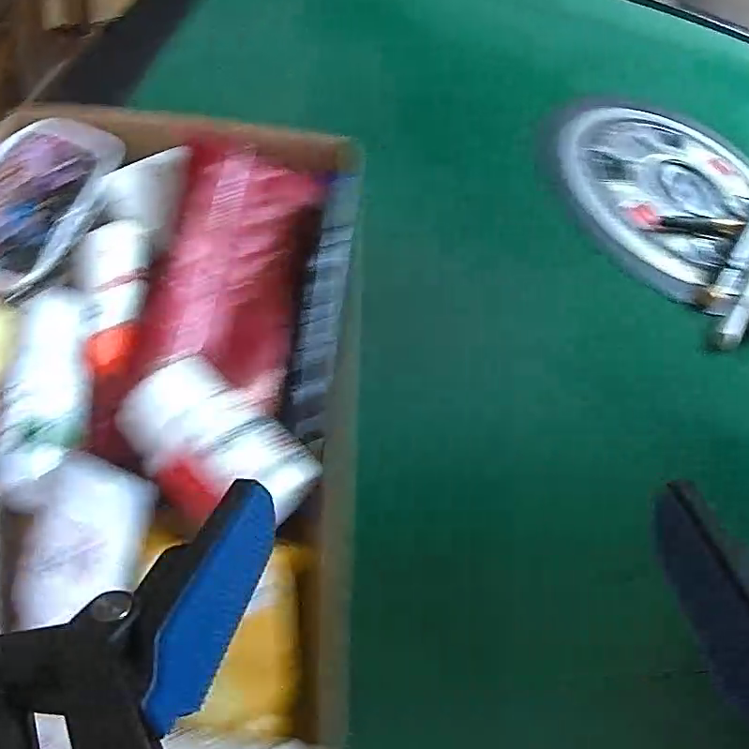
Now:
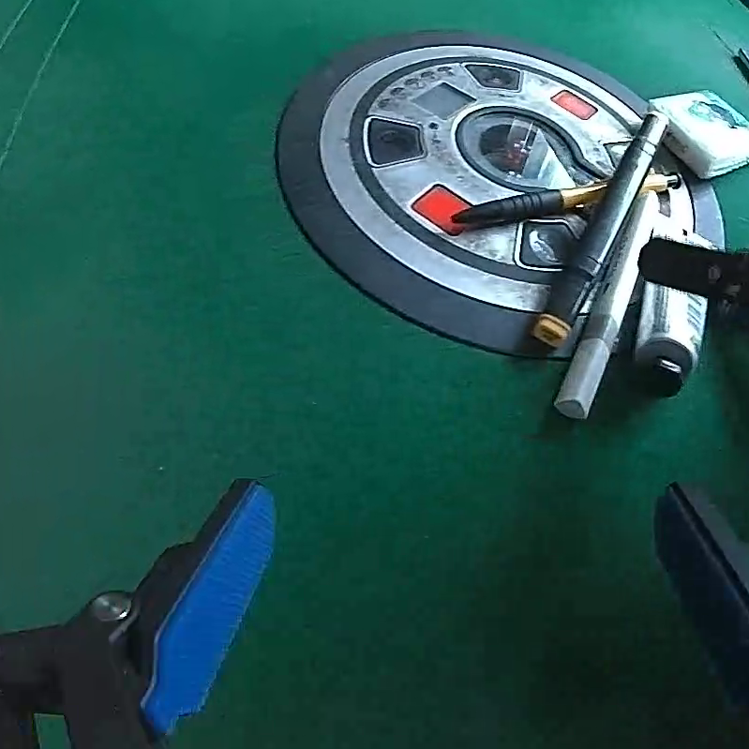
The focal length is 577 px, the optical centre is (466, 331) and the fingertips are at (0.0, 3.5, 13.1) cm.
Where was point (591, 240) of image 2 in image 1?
[735, 252]
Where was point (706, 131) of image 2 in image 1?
out of view
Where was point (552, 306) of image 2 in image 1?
[712, 284]
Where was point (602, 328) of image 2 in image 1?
[747, 302]
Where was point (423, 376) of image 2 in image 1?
[634, 305]
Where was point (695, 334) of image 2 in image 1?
out of view
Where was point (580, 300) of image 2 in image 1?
[730, 285]
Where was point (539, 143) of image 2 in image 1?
[698, 187]
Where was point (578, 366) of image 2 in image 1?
[729, 318]
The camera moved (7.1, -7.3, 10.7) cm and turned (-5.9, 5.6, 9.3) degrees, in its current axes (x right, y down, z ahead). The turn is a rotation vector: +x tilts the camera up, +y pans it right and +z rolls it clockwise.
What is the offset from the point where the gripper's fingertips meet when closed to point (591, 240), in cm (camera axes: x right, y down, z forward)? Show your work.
In image 1: (735, 252)
Lens distortion: too large to triangulate
Depth by eye ≈ 23.2 cm
Right of the camera ≈ 5.1 cm
Down from the camera ≈ -3.8 cm
Offset = (right, down, depth) − fingertips = (5.1, -3.8, 23.2) − (0.0, 3.5, 13.1) = (5.1, -7.3, 10.1) cm
Between the fingers? no
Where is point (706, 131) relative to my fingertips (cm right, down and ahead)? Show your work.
In image 1: out of view, so can't triangulate
Depth by eye ≈ 29.7 cm
Right of the camera ≈ 13.8 cm
Down from the camera ≈ -11.5 cm
Offset = (right, down, depth) − fingertips = (13.8, -11.5, 29.7) − (0.0, 3.5, 13.1) = (13.8, -15.0, 16.6) cm
Between the fingers? no
